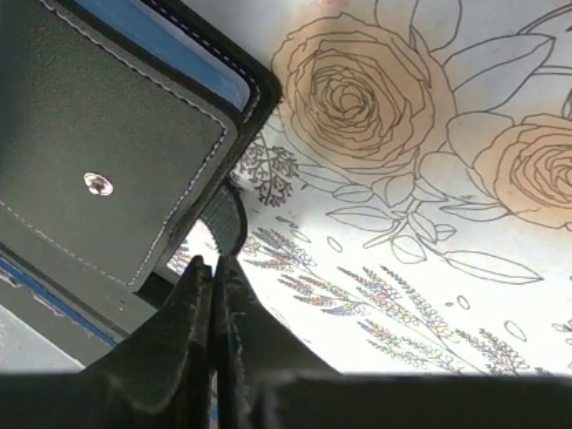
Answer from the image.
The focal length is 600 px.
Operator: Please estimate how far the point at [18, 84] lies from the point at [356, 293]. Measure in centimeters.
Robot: About 10.9 cm
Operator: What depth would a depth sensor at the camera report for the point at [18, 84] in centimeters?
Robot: About 15.2 cm
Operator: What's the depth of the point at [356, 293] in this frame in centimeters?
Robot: About 17.1 cm
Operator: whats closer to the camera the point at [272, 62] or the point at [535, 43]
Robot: The point at [535, 43]
